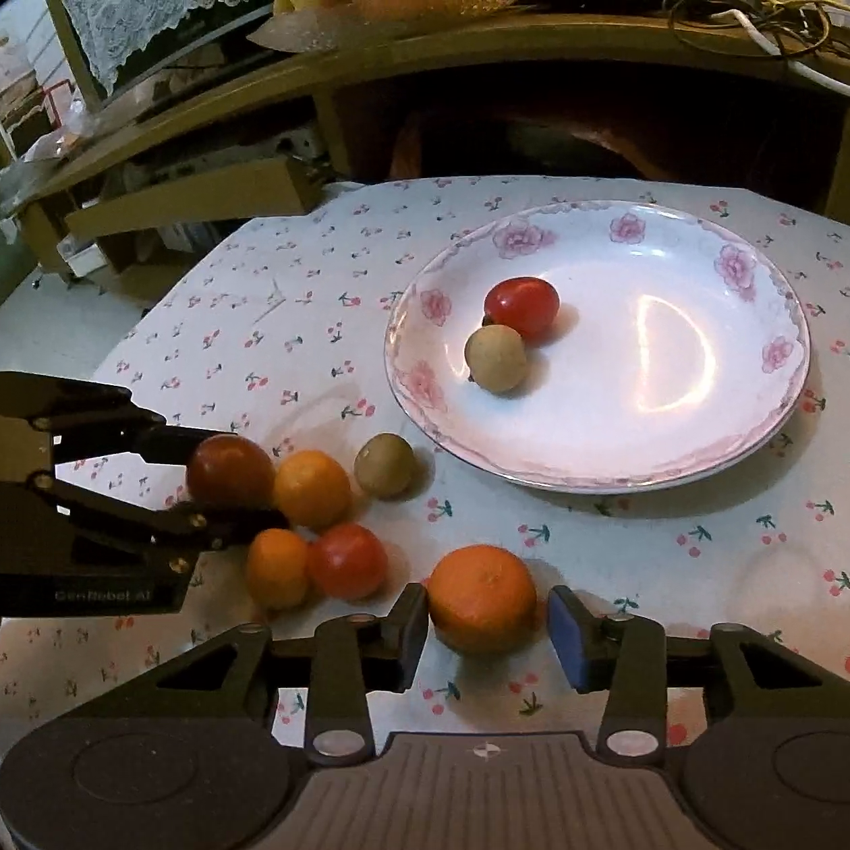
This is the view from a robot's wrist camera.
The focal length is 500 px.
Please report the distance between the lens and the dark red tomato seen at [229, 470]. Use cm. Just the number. 19.1
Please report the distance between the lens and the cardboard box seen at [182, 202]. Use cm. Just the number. 43.6
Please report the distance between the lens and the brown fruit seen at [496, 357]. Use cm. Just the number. 20.3
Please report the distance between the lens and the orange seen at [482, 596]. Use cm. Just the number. 13.4
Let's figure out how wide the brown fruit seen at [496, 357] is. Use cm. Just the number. 2.6
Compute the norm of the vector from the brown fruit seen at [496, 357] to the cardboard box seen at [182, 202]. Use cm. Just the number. 50.4
